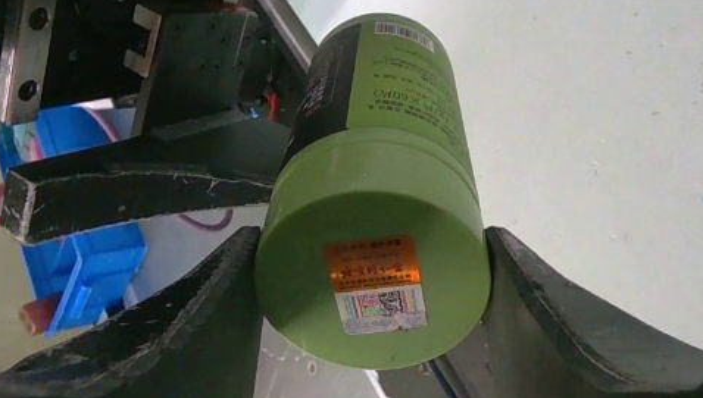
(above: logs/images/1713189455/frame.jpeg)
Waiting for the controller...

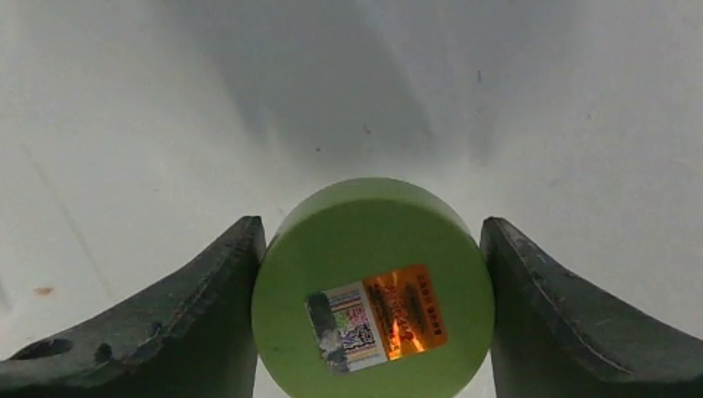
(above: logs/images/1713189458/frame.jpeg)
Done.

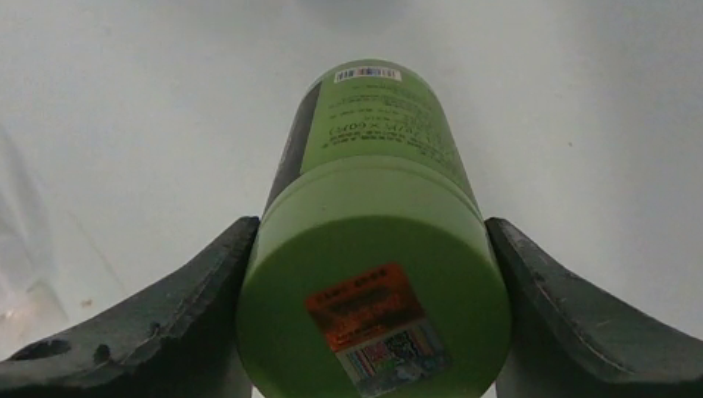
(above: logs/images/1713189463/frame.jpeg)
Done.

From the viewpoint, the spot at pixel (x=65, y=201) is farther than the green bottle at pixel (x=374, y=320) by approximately 17.5cm.
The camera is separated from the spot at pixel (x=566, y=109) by 24.9cm.
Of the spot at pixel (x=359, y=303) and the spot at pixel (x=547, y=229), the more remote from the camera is the spot at pixel (x=547, y=229).
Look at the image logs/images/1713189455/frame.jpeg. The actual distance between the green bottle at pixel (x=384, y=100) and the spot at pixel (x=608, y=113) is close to 23.1cm.
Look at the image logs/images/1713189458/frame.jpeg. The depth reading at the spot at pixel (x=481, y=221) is 16.4cm.
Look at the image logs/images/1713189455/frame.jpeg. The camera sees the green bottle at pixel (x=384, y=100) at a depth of 14.9cm.
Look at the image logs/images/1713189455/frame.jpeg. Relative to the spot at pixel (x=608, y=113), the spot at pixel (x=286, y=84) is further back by 20.4cm.
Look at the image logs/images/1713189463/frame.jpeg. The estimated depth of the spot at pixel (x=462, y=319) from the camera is 10.8cm.
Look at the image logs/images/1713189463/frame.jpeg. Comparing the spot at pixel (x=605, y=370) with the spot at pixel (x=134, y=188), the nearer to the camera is the spot at pixel (x=605, y=370).
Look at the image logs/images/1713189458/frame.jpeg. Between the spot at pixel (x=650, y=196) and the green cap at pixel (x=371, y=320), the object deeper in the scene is the spot at pixel (x=650, y=196).
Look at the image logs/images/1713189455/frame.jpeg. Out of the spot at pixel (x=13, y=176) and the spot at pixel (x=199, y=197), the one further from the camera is the spot at pixel (x=199, y=197).
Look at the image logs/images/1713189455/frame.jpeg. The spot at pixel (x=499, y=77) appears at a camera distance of 38.7cm.
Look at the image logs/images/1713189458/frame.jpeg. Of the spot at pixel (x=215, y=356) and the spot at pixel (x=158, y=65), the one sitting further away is the spot at pixel (x=158, y=65).
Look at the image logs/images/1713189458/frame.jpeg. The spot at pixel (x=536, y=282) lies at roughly 10.4cm from the camera.
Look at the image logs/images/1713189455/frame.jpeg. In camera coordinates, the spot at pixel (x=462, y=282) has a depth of 12.5cm.
